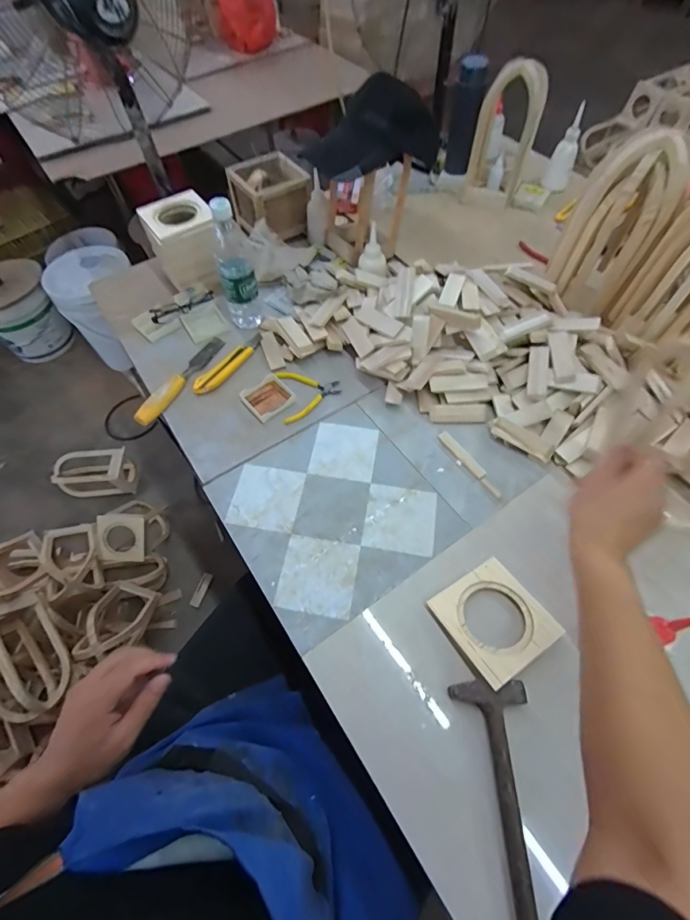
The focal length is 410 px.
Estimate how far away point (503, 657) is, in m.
0.525
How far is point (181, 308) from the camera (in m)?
0.826
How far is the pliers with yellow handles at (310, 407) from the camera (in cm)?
73.9
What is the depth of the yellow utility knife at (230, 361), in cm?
76.4
